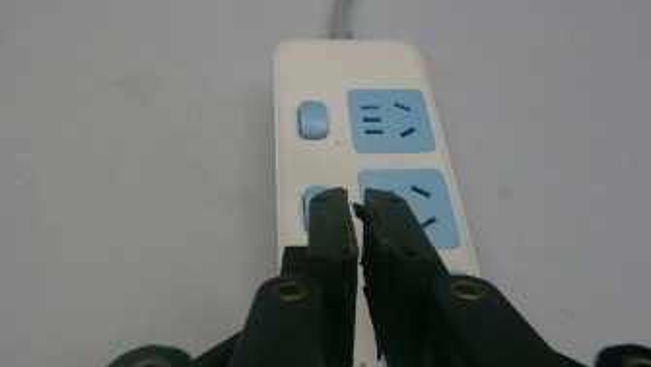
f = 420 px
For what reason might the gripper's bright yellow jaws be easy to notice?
The jaws are black, not yellow.

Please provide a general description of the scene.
A white power strip with light blue sockets and switches lies on a pale, plain surface, with a grey cord leading away from its far end. The dark jaws of a gripper extend from the bottom of the view and cover part of the strip.

Compute the depth of the spot at pixel (558, 47) in camera coordinates. Give it in millimetres. No need to be exact.
259

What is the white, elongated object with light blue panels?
It is a power strip.

Work out how far the white power strip near (374, 133) is from the camera's viewpoint. Give it in millimetres. No need to be exact.
175

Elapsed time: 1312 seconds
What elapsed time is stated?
1312 seconds

Depth reading at the spot at pixel (480, 216), in millimetres? No need to be exact.
193

